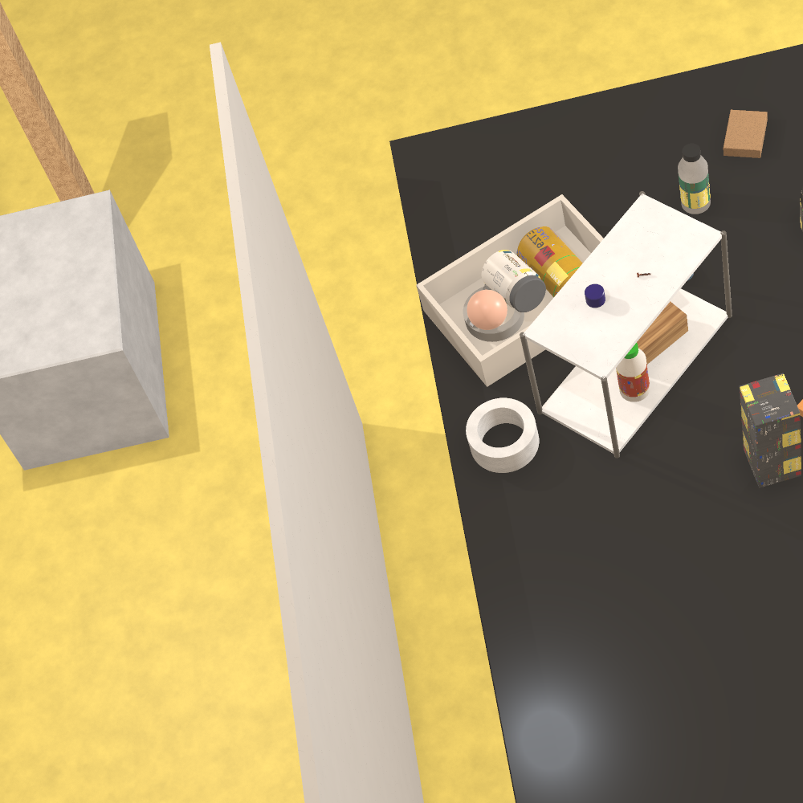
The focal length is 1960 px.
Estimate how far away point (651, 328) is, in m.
3.196
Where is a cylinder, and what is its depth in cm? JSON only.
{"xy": [595, 295], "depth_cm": 301.4}
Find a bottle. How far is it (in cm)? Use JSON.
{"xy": [633, 376], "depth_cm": 312.1}
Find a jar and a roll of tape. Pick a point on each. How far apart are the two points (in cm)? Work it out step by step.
Jar: pixel (548, 258), depth ≈ 328.6 cm
Roll of tape: pixel (495, 417), depth ≈ 319.7 cm
Offset across the image ≈ 28.1 cm
Depth offset = 328.6 - 319.7 = 8.9 cm
Total distance = √(offset across the image² + depth offset²) = √(28.1² + 8.9²) = 29.5 cm
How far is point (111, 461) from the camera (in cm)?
442.5
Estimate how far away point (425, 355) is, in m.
4.426
